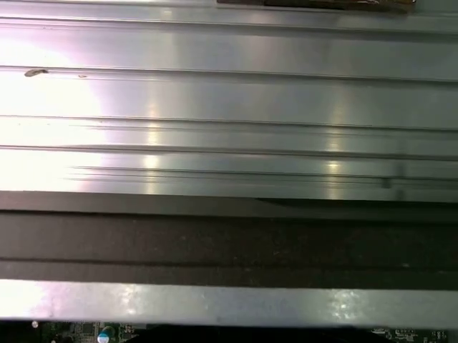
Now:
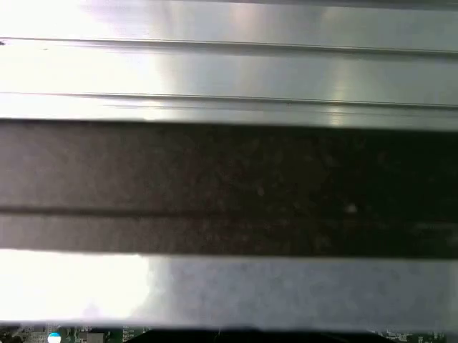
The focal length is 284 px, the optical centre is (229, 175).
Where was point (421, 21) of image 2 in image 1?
[423, 53]
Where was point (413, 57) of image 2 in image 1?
[416, 85]
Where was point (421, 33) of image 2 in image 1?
[423, 65]
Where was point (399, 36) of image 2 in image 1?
[404, 67]
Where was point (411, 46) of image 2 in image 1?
[414, 75]
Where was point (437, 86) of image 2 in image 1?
[438, 111]
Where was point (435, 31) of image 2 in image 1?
[435, 63]
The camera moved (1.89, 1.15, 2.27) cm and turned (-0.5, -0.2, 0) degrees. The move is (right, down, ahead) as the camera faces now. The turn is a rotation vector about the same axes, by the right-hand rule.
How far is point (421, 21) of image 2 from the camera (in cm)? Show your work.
Same point in image 1: (423, 53)
Lens distortion: small
With the camera's turn undone = (423, 53) rotated by (0.5, 0.2, 0) degrees = (425, 50)
Shift in y = 50 - 21 = 29 px
Pixels from centre = 50 - 175 = -125 px
Depth = (focal length * move down - pixels from centre * move ahead) / shift = (284 * 1.15 - (-125) * 2.27) / 29 = (326.6 - (-283.75)) / 29 = 610.35 / 29 = 21.0 cm
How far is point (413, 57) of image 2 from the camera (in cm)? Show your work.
Same point in image 1: (416, 85)
Lens distortion: small
With the camera's turn undone = (416, 85) rotated by (0.5, 0.2, 0) degrees = (418, 82)
Shift in y = 82 - 57 = 25 px
Pixels from centre = 82 - 175 = -93 px
Depth = (focal length * move down - pixels from centre * move ahead) / shift = (284 * 1.15 - (-93) * 2.27) / 25 = (326.6 - (-211.11)) / 25 = 537.71 / 25 = 21.5 cm
